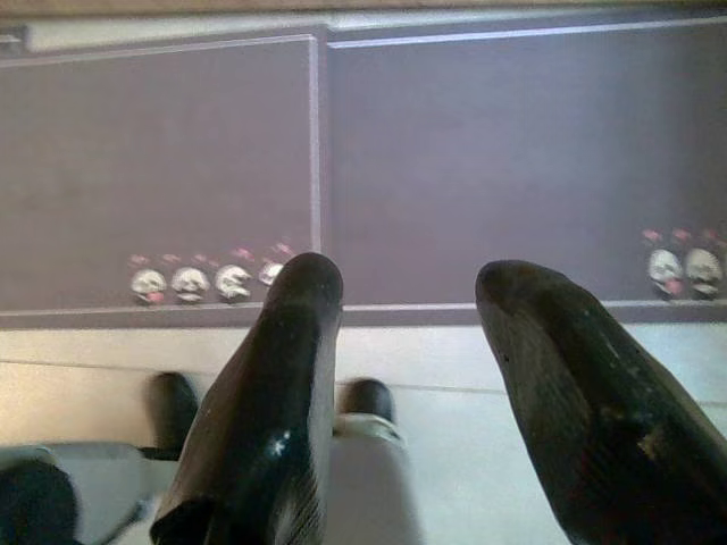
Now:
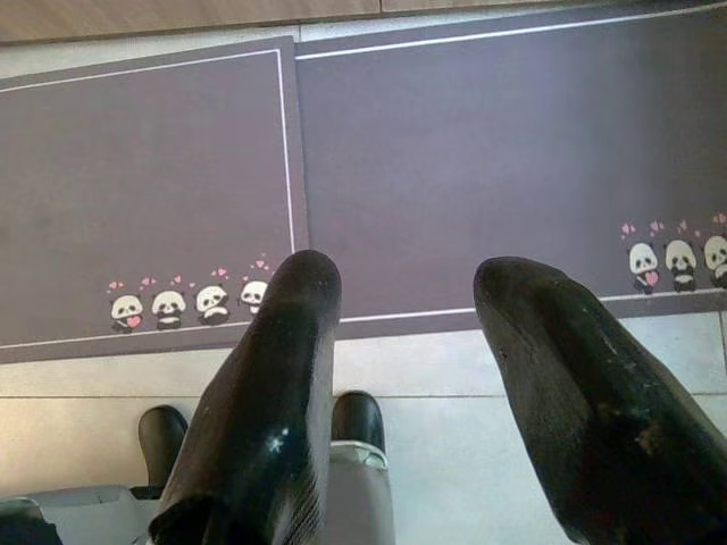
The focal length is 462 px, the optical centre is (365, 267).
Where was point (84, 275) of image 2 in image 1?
[109, 248]
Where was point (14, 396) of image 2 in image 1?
[34, 362]
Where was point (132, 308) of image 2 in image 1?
[153, 283]
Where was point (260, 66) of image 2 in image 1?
[293, 52]
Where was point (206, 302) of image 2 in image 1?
[228, 282]
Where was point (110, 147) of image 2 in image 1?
[141, 123]
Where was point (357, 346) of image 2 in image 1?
[374, 335]
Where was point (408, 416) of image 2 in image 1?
[420, 406]
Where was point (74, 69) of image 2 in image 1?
[109, 45]
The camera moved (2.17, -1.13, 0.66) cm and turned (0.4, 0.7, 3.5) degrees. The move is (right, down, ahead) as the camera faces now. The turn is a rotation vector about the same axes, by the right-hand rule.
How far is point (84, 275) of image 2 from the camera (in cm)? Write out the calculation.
Same point in image 1: (109, 248)
Lens distortion: small
Corrected for the turn = (109, 248) rotated by (-0.4, -0.7, -3.5) degrees = (101, 267)
Parallax in x = 101 - 84 = 17 px
Pixels from centre = 101 - 365 = -264 px
Depth = (focal length · move right - pixels from centre · move ahead) / parallax = (462 · 2.17 - (-264) · 0.66) / 17 = (1002.54 - (-174.24)) / 17 = 1176.78 / 17 = 69.2 cm
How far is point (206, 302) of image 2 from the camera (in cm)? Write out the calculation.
Same point in image 1: (228, 282)
Lens distortion: small
Corrected for the turn = (228, 282) rotated by (-0.4, -0.7, -3.5) degrees = (223, 294)
Parallax in x = 223 - 206 = 17 px
Pixels from centre = 223 - 365 = -142 px
Depth = (focal length · move right - pixels from centre · move ahead) / parallax = (462 · 2.17 - (-142) · 0.66) / 17 = (1002.54 - (-93.72)) / 17 = 1096.26 / 17 = 64.5 cm
